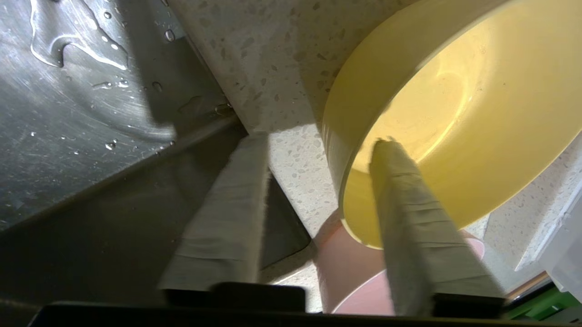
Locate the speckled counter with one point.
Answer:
(291, 113)

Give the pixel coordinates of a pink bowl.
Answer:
(345, 267)

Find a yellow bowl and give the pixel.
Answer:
(436, 113)

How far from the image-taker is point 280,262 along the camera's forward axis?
23.7 centimetres

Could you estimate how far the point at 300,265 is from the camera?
9.13 inches

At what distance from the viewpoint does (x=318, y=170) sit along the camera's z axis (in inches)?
6.64
